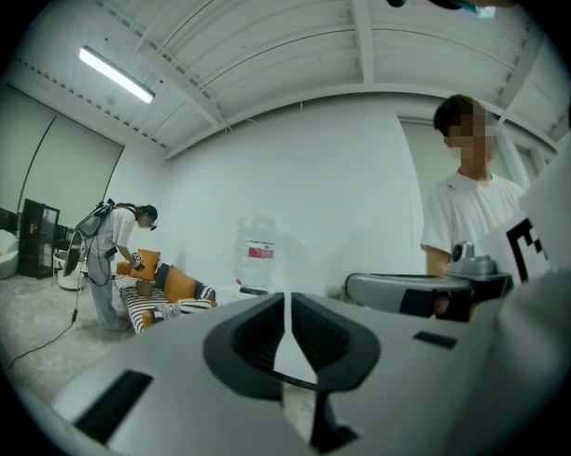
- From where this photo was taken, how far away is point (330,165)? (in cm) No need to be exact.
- Approx. 107 centimetres
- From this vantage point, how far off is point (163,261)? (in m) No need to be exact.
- Approx. 1.80 metres
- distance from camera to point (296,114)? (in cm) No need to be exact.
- Approx. 136 centimetres
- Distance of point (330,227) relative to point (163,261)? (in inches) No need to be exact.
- Approx. 96 inches
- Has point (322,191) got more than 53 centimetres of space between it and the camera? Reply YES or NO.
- YES
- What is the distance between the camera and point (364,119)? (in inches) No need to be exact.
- Approx. 41 inches
